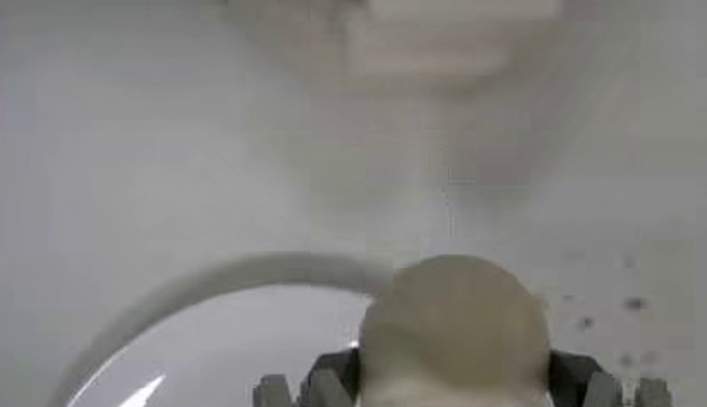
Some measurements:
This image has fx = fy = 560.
- What's the range from the camera to the held bun at (450,335)?
- Roughly 219 mm.
- closer one? the spot at (66,97) / the spot at (350,303)
- The spot at (350,303).
- How far is the spot at (431,90) from where the picture was taken?
- Roughly 426 mm.
- Estimate the distance from the camera to the spot at (249,368).
- Roughly 376 mm.
